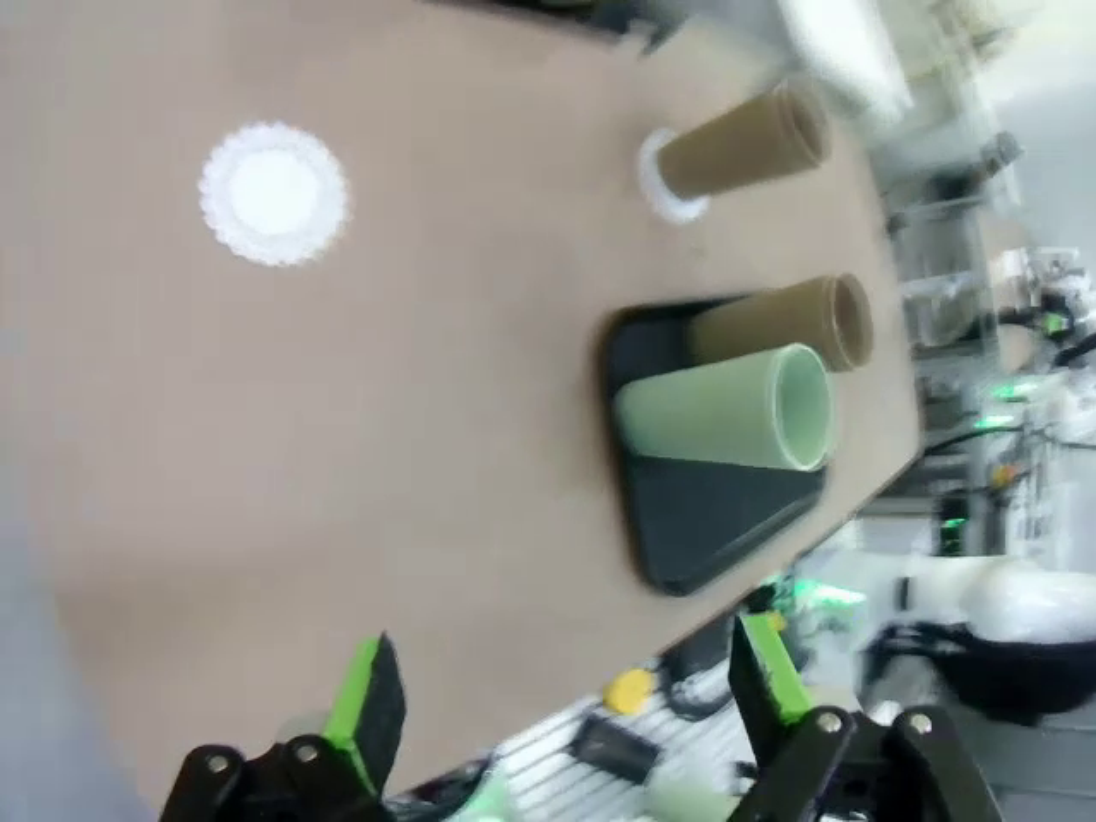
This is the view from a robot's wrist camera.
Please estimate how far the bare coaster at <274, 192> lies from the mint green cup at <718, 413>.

The straight-line distance between the bare coaster at <274, 192> and the mint green cup at <718, 413> is 33.2 cm.

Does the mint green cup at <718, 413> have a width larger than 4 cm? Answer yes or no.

yes

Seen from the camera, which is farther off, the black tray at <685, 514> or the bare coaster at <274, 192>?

Measured from the camera, the farther of the black tray at <685, 514> and the bare coaster at <274, 192> is the black tray.

